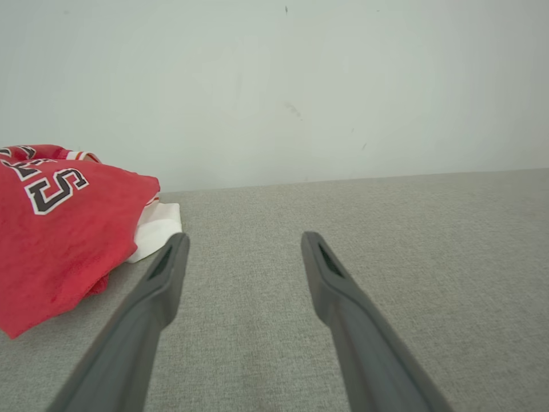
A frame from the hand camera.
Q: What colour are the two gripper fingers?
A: Dark grey
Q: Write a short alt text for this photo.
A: Open gripper near a crumpled red cloth with lettering
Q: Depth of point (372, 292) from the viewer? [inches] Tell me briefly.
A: About 9.5 inches.
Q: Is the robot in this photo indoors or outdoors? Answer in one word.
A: Indoors
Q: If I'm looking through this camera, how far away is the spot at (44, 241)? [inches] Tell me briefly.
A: Roughly 6.8 inches.
